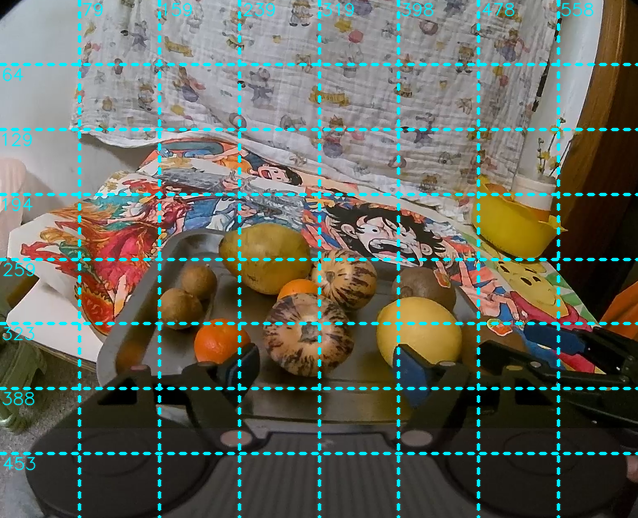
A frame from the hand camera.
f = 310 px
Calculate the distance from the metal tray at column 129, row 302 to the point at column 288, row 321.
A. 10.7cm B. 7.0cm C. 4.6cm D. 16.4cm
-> A
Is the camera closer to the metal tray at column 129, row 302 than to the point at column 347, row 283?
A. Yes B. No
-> A
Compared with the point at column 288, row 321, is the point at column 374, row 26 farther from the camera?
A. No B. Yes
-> B
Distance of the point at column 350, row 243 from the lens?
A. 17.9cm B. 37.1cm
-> B
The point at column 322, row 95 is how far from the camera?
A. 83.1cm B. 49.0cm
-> B
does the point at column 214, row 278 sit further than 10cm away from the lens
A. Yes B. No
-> A
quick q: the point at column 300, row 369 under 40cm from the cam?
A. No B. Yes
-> B
